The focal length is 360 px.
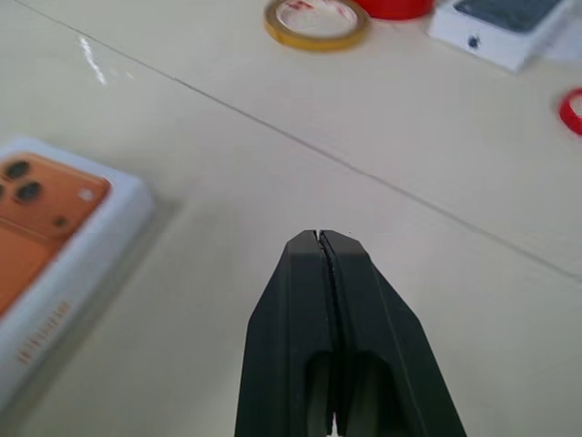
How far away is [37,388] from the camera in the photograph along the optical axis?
0.566 ft

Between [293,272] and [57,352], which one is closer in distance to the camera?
[293,272]

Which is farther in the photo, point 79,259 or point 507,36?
point 507,36

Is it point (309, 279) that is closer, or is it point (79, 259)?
point (309, 279)

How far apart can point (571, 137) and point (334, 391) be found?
33.4 centimetres

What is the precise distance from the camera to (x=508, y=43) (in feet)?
1.070

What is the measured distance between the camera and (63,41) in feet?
1.187

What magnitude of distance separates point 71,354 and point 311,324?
175mm

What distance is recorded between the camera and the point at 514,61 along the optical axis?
333mm

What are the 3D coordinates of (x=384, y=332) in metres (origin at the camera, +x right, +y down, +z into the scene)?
(0.017, 0.020, 0.062)

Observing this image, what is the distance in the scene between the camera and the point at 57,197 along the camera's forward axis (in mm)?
199

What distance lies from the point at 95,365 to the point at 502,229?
25.6 cm

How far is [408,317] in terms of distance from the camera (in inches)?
2.62

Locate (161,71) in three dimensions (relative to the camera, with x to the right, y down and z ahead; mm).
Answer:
(-117, -138, 334)

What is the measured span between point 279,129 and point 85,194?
151mm

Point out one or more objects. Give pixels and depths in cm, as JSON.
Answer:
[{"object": "white box", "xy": [63, 272], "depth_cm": 17.6}]

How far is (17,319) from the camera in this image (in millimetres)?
161

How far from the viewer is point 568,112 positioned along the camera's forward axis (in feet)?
0.982
